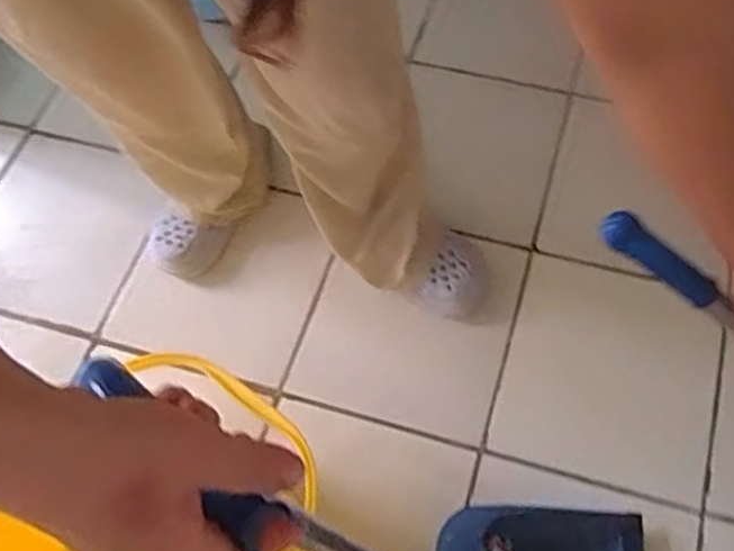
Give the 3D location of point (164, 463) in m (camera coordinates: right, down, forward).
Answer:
(-0.071, 0.068, 0.280)

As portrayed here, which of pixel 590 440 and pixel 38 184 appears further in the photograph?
pixel 38 184

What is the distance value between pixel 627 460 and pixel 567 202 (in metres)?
0.393

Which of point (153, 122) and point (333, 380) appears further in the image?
point (333, 380)

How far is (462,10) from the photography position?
48.14 inches

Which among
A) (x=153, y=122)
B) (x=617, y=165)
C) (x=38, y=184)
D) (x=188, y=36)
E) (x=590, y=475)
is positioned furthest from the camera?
(x=38, y=184)

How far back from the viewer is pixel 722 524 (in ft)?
2.836

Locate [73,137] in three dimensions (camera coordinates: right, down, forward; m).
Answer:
(-0.518, -0.259, 1.312)

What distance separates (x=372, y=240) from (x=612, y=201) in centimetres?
40.6

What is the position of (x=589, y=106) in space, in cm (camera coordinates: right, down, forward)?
(38.4, -29.0, 108.2)

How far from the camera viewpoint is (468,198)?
1.046 m

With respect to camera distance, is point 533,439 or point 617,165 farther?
point 617,165

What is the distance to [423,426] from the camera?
972mm

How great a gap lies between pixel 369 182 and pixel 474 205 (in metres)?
0.230

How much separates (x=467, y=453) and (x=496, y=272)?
10.18 inches

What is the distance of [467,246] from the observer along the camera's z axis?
3.329ft

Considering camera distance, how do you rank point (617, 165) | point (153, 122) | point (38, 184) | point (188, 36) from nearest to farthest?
point (188, 36) < point (153, 122) < point (617, 165) < point (38, 184)

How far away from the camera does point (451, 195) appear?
1.045 metres

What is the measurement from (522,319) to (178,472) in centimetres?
77.4

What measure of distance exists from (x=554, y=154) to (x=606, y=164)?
0.089 meters

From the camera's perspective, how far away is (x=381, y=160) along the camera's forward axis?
856 mm

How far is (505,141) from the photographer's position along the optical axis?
108.2 centimetres

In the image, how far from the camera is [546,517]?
87.7 centimetres
